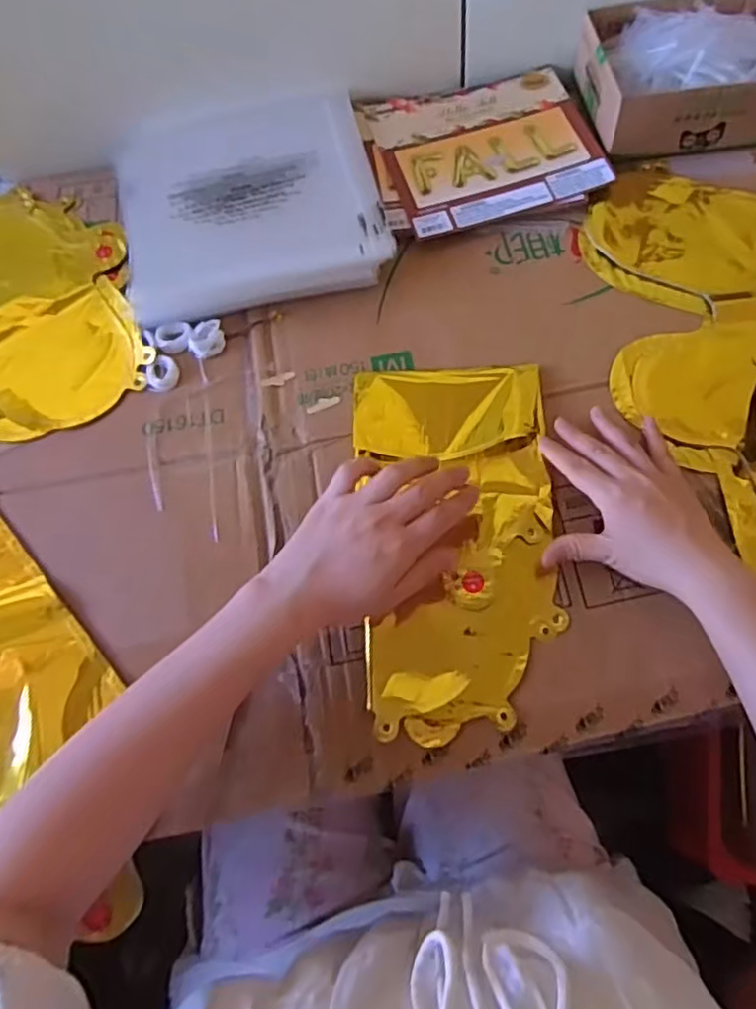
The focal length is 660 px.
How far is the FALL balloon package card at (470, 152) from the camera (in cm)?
62.0
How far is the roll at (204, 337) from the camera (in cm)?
54.4
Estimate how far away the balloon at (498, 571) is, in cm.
48.2
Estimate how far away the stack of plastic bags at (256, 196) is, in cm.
57.9
